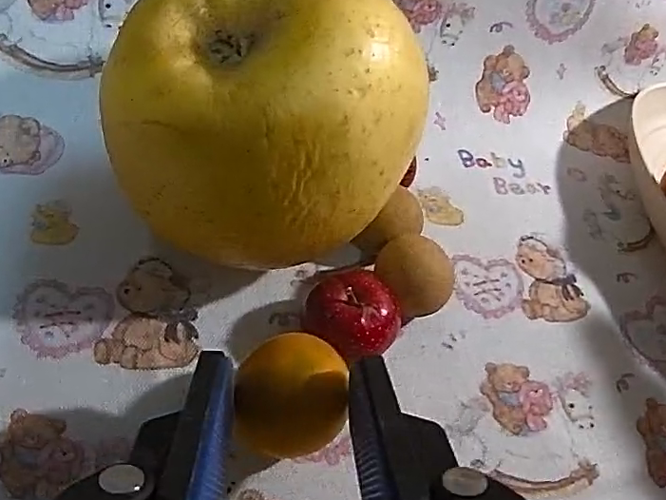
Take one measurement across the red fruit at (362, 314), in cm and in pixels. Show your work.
Real span ≈ 2.6 cm
Edges: (316, 282), (397, 339)
Span in pixels = sqrt((397 - 316)^2 + (339 - 282)^2) = 99 px
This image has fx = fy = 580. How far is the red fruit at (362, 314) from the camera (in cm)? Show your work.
Distance = focal length * real span / span in pixels = 580 * 2.6 / 99 = 15.2 cm
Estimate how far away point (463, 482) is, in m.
0.08
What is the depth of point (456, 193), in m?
0.21
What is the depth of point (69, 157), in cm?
19.3
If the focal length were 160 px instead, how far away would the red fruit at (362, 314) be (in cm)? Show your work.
Distance = focal length * real span / span in pixels = 160 * 2.6 / 99 = 4.2 cm
